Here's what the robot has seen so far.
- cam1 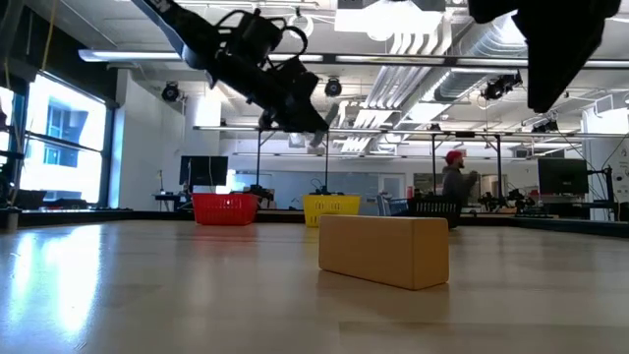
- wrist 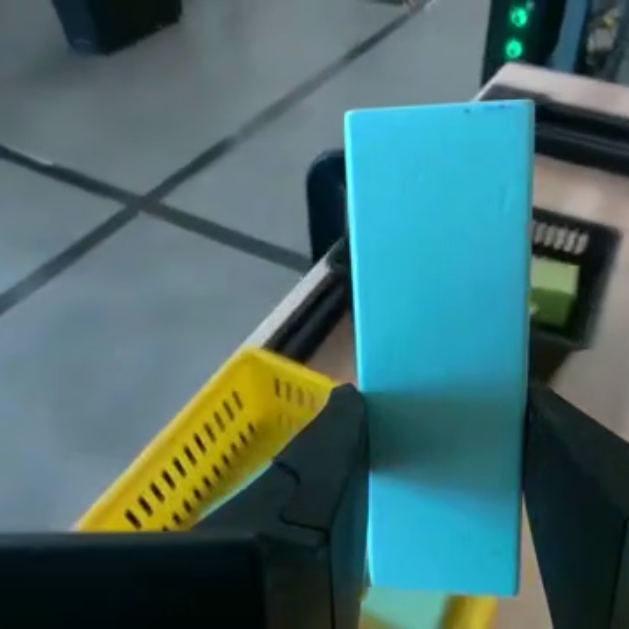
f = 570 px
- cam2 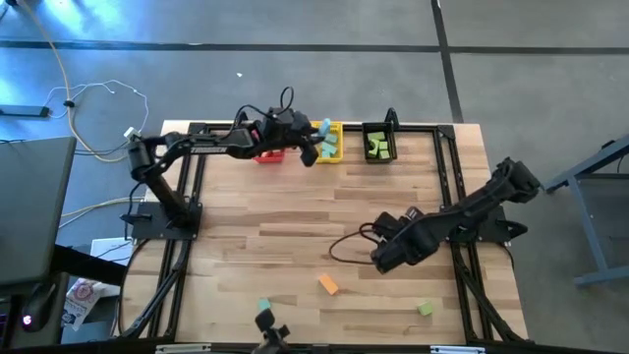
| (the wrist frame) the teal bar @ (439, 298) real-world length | 0.087 m |
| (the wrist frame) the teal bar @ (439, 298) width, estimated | 0.029 m |
